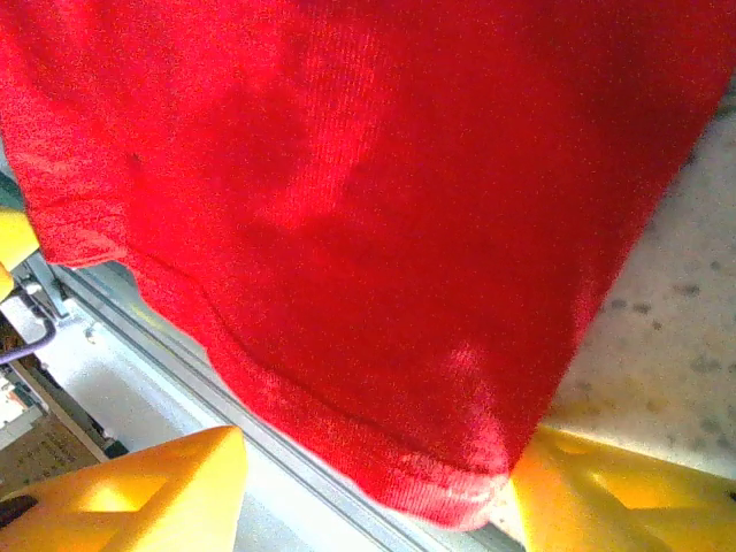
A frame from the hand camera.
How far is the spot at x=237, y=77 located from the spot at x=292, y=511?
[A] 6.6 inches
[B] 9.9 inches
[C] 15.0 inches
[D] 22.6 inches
B
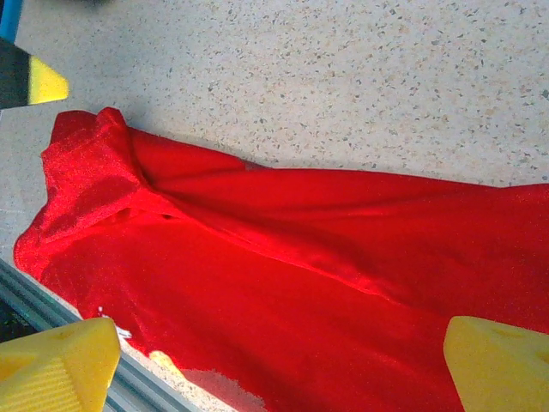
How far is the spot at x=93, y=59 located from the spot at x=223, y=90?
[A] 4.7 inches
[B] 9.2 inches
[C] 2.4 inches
B
